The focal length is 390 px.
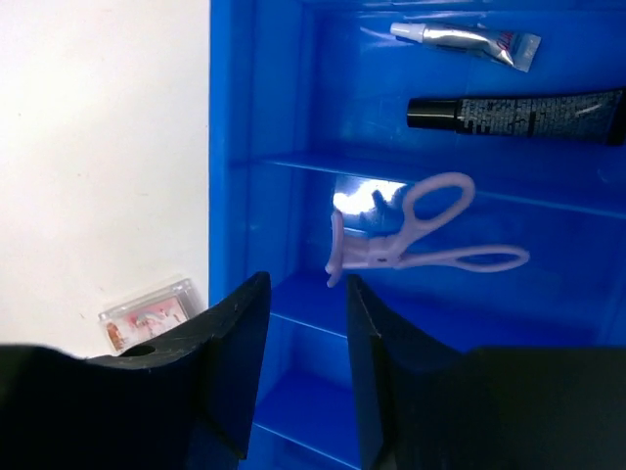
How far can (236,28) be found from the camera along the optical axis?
15.9 cm

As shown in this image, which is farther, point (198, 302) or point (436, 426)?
point (198, 302)

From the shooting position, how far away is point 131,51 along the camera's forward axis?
28.1cm

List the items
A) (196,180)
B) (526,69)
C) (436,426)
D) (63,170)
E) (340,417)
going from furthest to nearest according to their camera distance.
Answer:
(63,170), (196,180), (340,417), (526,69), (436,426)

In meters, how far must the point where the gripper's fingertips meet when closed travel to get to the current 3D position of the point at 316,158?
0.087

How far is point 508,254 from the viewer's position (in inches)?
8.19

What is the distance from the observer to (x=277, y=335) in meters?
0.257

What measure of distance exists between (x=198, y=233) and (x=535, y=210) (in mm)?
232

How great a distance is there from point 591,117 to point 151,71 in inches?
10.89

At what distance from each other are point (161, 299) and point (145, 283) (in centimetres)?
2.5

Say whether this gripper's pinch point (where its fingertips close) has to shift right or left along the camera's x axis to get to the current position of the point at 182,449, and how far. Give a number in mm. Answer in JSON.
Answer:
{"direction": "left", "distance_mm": 18}

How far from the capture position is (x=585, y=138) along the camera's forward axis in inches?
6.84

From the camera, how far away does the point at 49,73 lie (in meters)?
0.322

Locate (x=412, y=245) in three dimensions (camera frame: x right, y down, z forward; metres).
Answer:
(0.054, 0.008, 0.228)

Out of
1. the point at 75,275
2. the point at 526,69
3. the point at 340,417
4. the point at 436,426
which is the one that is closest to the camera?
the point at 436,426

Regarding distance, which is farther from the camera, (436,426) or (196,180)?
(196,180)

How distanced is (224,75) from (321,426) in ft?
0.676

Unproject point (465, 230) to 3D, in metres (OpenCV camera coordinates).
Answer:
(0.080, -0.001, 0.215)

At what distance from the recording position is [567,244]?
0.195 metres

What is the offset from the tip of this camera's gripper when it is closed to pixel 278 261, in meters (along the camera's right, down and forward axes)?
(-0.021, -0.001, 0.087)

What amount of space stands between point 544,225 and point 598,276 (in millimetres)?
36

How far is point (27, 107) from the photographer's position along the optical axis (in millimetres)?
343

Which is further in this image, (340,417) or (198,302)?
(198,302)

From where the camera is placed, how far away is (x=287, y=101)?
20.8 centimetres

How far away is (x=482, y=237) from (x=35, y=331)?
484mm

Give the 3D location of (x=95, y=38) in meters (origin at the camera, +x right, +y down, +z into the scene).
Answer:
(-0.174, -0.149, 0.292)

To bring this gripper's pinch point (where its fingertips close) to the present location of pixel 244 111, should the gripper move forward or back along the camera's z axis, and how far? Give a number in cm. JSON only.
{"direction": "forward", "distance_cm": 2.7}
